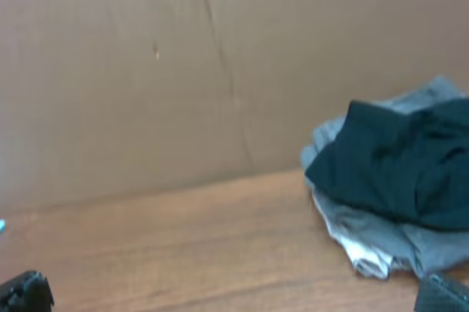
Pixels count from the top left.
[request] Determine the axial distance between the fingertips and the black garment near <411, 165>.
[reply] It's 31.3 cm.
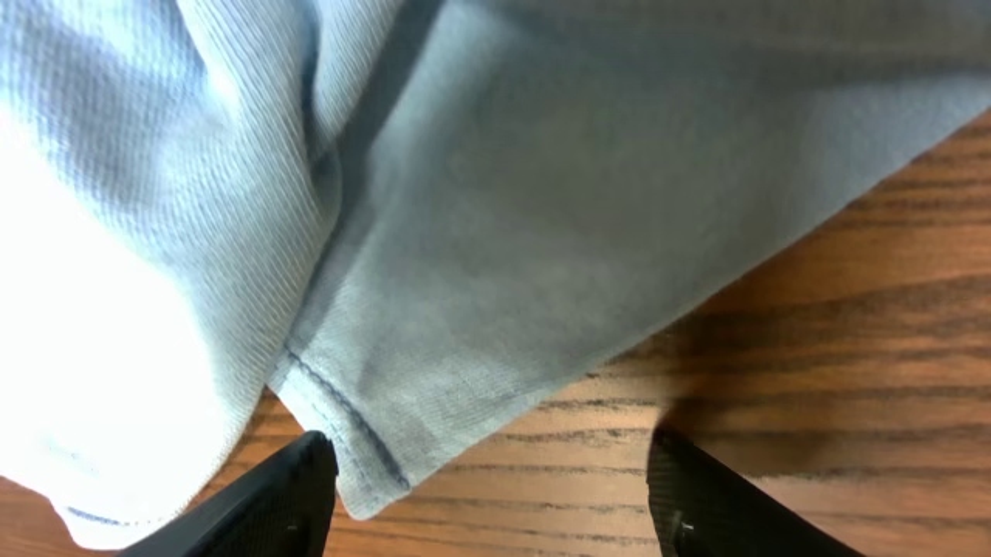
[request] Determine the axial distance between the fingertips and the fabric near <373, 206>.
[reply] It's 1.6 cm.
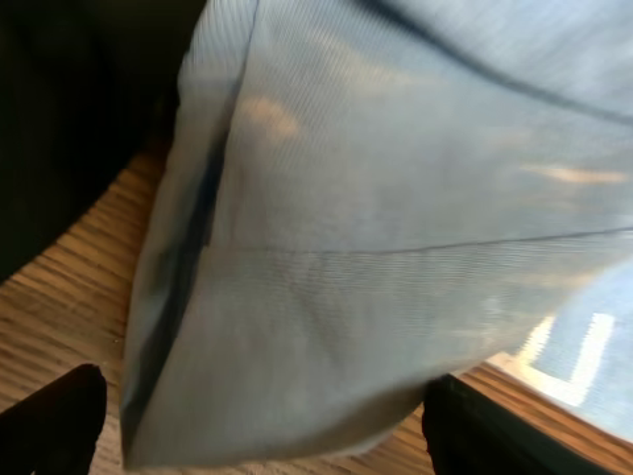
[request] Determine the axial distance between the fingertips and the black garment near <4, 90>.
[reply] It's 1.8 cm.
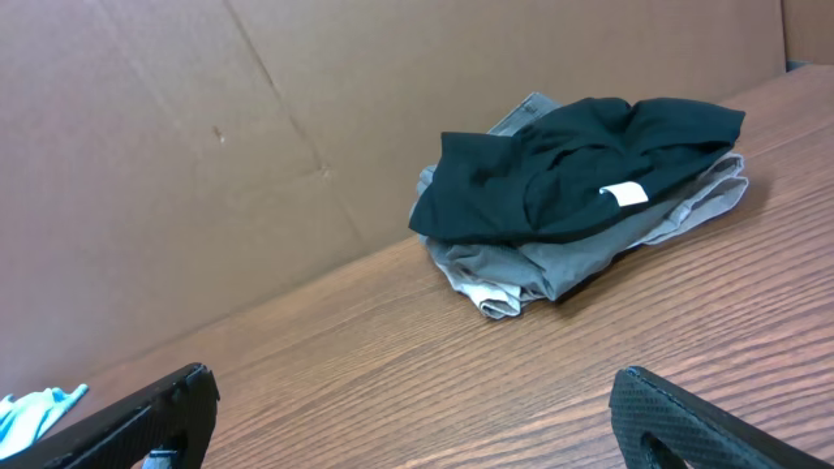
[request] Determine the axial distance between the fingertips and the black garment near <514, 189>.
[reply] It's 30.0 cm.
